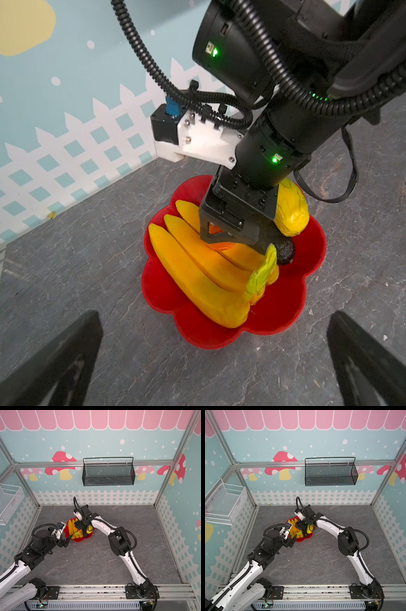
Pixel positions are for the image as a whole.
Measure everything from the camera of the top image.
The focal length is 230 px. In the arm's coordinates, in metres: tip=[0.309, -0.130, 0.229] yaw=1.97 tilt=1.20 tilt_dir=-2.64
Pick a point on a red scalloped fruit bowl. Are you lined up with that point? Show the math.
Red scalloped fruit bowl: pixel (270, 316)
Going straight down, the gripper lands at: (260, 379)
Gap right in the picture ≈ 0.022 m
Gap up in the picture ≈ 0.048 m
Picture right, in the arm's axes = (cos(yaw), sin(yaw)) = (cos(1.97), sin(1.97)) = (-0.389, 0.921)
Picture up, in the arm's axes = (-sin(yaw), cos(yaw)) = (-0.921, -0.389)
Move = gap right · picture right + gap up · picture up = 0.022 · (-0.389, 0.921) + 0.048 · (-0.921, -0.389) = (-0.053, 0.002) m
Goal = tip + move = (0.309, -0.130) + (-0.053, 0.002) = (0.256, -0.128) m
Distance to move = √((-0.053)² + 0.002²) = 0.053 m
Lined up (within 0.02 m)? 0.053 ≥ 0.02, so no
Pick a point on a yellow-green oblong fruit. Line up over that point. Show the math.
Yellow-green oblong fruit: pixel (291, 211)
Going straight down, the gripper lands at: (260, 379)
Gap right in the picture ≈ 0.067 m
Gap up in the picture ≈ 0.146 m
Picture right, in the arm's axes = (cos(yaw), sin(yaw)) = (cos(1.97), sin(1.97)) = (-0.389, 0.921)
Picture up, in the arm's axes = (-sin(yaw), cos(yaw)) = (-0.921, -0.389)
Move = gap right · picture right + gap up · picture up = 0.067 · (-0.389, 0.921) + 0.146 · (-0.921, -0.389) = (-0.161, 0.005) m
Goal = tip + move = (0.309, -0.130) + (-0.161, 0.005) = (0.148, -0.125) m
Distance to move = √((-0.161)² + 0.005²) = 0.161 m
Already lined up (within 0.02 m)? 0.161 ≥ 0.02, so no
